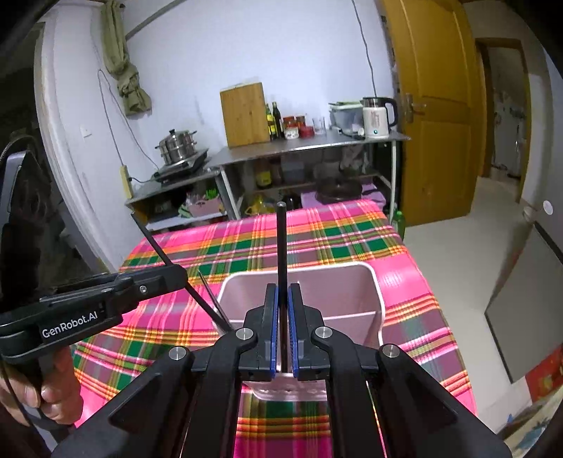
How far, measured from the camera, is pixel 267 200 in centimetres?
164.8

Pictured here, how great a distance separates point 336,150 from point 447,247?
1070 millimetres

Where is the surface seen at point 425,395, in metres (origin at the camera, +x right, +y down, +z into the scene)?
(0.046, 0.050, 0.043)

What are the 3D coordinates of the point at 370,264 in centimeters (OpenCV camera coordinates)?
(16.6, 5.1, 37.3)

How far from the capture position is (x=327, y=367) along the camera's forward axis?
0.065 m

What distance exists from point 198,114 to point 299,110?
75.0 cm

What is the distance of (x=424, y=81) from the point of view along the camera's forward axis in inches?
33.32

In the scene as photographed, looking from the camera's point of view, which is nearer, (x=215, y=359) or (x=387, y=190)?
(x=215, y=359)

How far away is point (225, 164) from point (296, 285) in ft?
3.746

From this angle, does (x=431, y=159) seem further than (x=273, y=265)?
Yes

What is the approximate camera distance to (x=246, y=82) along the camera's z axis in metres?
1.233

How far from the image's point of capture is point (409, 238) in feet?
4.539

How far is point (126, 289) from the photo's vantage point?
0.324 ft

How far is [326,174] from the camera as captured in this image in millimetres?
1470

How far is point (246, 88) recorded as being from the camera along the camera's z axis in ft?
4.015

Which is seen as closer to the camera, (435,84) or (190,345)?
(190,345)

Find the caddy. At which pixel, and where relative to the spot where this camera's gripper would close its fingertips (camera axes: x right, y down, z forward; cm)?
[373,282], offset (8.3, 0.5, 5.2)

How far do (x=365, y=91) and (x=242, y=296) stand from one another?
1.644m
